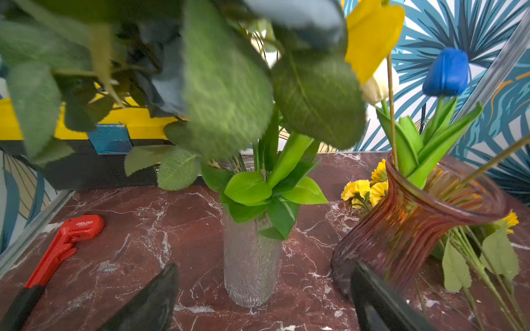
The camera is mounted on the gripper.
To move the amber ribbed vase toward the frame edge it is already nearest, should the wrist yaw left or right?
Left.
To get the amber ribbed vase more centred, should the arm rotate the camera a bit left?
No.
